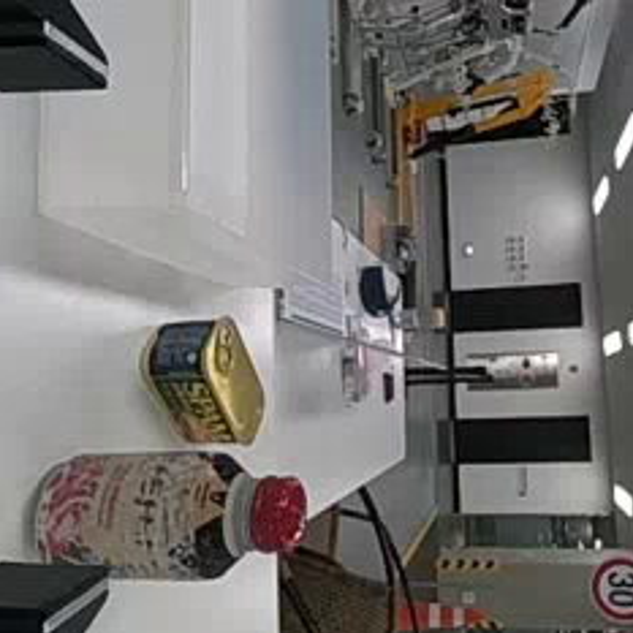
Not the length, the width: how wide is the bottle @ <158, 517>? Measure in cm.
Something like 5.9 centimeters.

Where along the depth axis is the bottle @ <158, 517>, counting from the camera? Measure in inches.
Estimated at 11.1 inches.

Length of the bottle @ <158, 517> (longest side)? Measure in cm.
That's around 13.4 centimeters.

